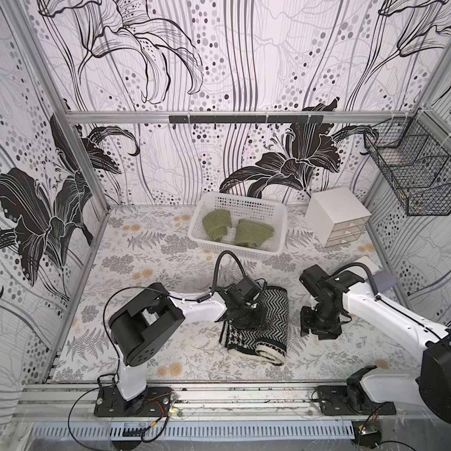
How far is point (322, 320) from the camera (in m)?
0.700
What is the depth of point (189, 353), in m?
0.836
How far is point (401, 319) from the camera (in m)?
0.487
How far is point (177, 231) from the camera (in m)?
1.148
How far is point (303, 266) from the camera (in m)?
1.031
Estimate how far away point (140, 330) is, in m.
0.492
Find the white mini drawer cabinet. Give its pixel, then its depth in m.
(336, 216), 0.999 m
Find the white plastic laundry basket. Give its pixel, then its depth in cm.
(259, 225), 105.3 cm
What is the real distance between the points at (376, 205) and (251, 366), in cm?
88.0
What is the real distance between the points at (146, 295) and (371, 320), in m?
0.438
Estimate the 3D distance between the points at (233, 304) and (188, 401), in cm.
33.3
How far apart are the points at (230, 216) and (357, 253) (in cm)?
52.1
